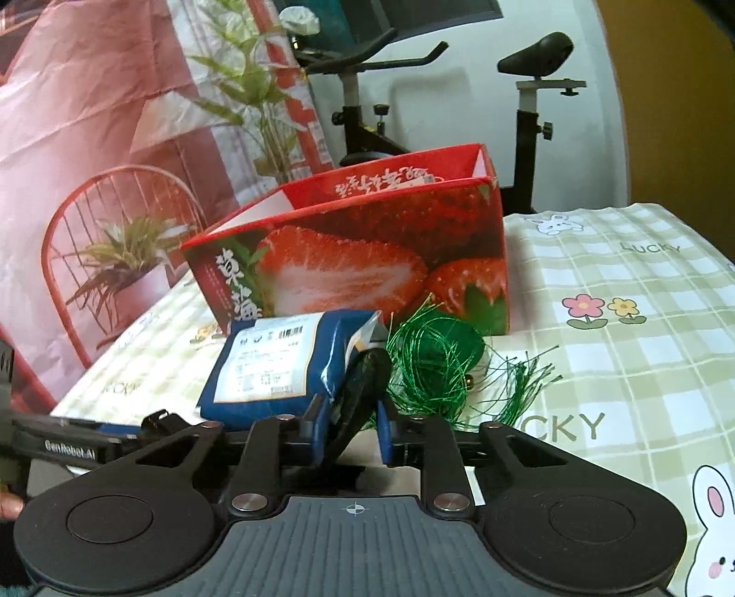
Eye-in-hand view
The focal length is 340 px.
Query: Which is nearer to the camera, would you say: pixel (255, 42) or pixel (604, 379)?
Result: Pixel (604, 379) is closest.
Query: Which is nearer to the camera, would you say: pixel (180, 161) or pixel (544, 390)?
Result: Pixel (544, 390) is closest.
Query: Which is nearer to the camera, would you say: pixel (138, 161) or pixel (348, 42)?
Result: Pixel (138, 161) is closest.
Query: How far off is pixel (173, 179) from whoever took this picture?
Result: Approximately 67.1 centimetres.
